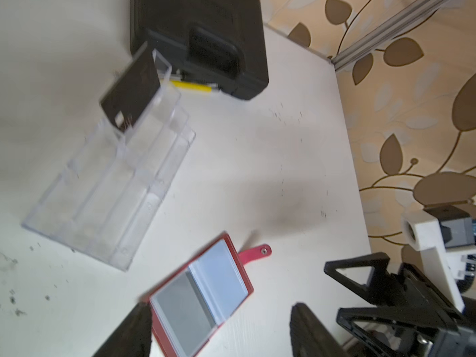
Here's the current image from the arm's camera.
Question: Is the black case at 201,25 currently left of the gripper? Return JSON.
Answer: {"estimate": true}

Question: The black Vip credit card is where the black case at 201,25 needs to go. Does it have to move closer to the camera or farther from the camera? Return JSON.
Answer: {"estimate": "closer"}

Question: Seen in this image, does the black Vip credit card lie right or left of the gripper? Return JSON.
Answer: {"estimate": "left"}

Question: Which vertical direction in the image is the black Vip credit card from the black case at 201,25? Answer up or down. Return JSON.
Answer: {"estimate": "down"}

